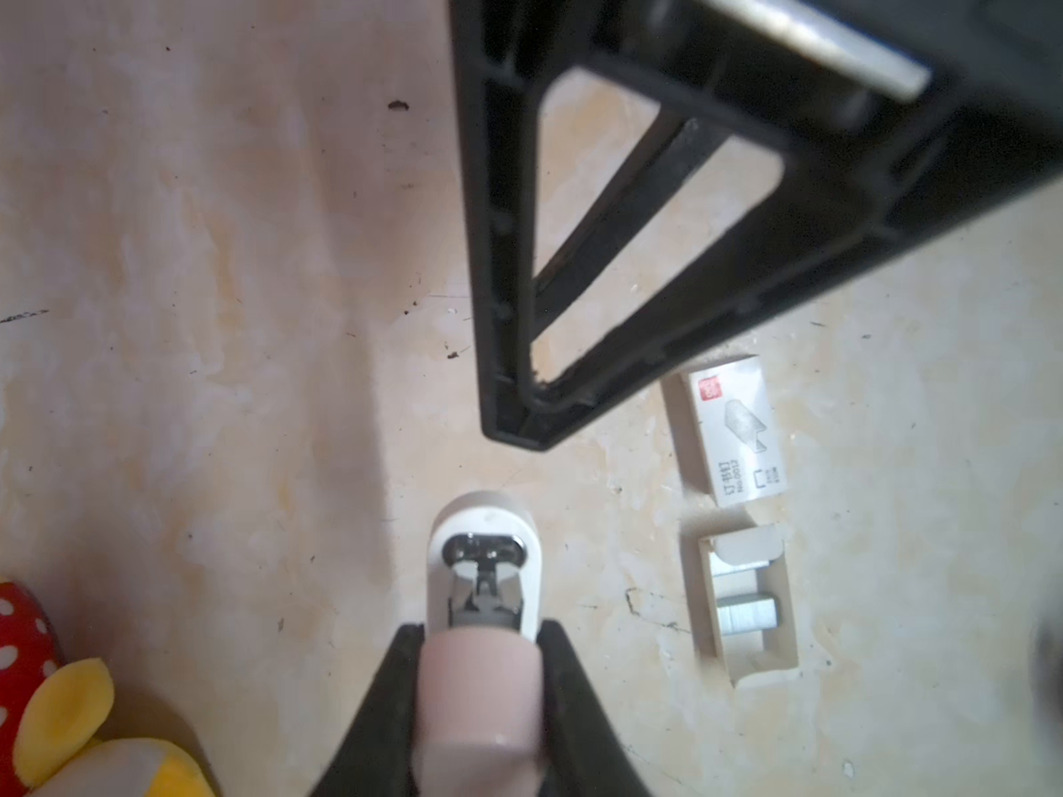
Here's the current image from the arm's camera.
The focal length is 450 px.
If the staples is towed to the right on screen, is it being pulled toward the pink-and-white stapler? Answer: no
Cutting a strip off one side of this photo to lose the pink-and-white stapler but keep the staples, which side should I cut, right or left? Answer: left
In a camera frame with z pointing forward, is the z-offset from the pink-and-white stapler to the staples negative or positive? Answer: positive
